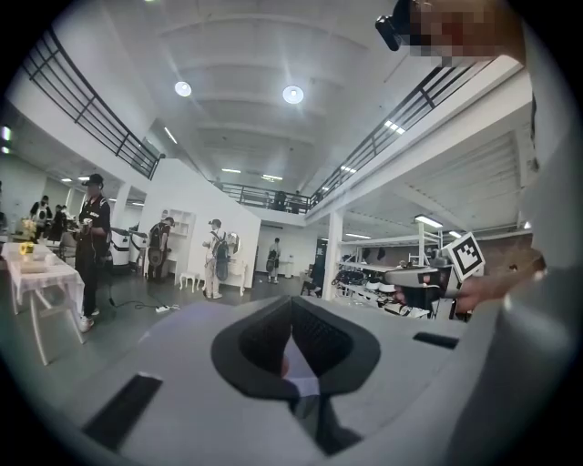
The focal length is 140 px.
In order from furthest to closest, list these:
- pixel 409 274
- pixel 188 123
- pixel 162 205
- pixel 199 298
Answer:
pixel 188 123, pixel 162 205, pixel 199 298, pixel 409 274

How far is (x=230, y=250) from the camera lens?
3615mm

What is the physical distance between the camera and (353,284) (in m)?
2.467

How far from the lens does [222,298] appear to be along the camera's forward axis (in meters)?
2.688

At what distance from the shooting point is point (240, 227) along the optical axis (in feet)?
12.337

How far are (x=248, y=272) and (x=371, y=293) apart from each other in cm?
306.2

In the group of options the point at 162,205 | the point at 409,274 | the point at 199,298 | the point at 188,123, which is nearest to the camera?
the point at 409,274

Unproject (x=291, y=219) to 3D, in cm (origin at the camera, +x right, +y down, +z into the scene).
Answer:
(4.8, -44.1, 558.0)

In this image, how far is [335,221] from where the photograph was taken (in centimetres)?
326.2

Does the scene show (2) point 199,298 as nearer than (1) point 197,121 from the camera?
Yes

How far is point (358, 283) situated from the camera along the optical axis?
8.023 ft

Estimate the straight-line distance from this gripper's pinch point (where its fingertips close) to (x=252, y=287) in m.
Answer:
4.384

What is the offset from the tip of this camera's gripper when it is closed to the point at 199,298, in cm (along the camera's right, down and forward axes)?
(-191.3, 137.1, 229.3)

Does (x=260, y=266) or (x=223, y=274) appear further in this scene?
(x=260, y=266)

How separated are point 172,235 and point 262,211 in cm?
322.8

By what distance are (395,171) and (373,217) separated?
284.8 cm

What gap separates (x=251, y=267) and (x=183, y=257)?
190.2 centimetres

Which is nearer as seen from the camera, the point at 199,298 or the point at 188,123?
the point at 199,298

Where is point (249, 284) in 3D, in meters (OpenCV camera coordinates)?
(-1.151, 1.530, 3.649)

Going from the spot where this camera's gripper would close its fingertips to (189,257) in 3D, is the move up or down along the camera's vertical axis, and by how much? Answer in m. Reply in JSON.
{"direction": "down", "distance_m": 0.688}

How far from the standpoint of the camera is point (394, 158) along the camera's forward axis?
151.1 centimetres

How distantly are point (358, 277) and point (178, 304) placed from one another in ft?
11.389

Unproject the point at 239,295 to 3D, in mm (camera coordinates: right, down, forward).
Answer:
(-1253, 1609, 3095)

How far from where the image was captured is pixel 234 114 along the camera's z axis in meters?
4.172

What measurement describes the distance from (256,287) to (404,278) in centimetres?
436.4

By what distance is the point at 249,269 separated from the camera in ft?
12.141

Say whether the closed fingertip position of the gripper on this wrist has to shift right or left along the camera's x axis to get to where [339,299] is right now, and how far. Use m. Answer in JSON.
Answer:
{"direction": "right", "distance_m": 1.120}
